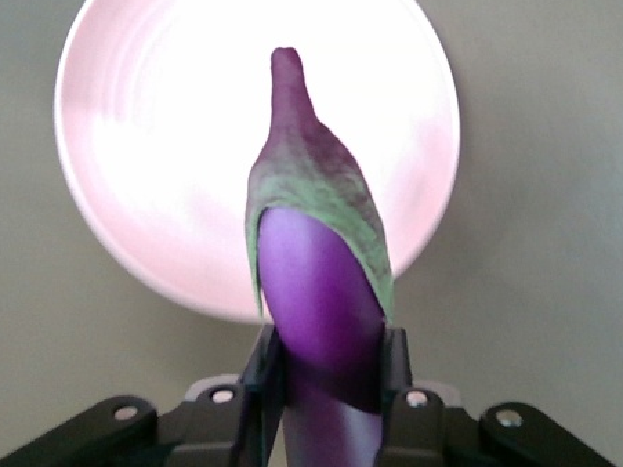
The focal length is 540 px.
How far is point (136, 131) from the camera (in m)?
0.278
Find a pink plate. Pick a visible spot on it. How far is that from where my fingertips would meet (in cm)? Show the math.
Where the fingertips would meet: pixel (332, 378), depth ≈ 16.4 cm
Pink plate: pixel (163, 72), depth ≈ 27.2 cm
Forward = object depth - fingertip depth = 27.2 - 16.4 = 10.8 cm
Right of the fingertips ≈ -9.3 cm
Down from the fingertips ≈ -11.5 cm
Straight-line distance = √(forward² + right² + down²) = √(10.8² + (-9.3)² + (-11.5)²) = 18.3 cm
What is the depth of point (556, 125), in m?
0.281
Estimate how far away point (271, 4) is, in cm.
25.9
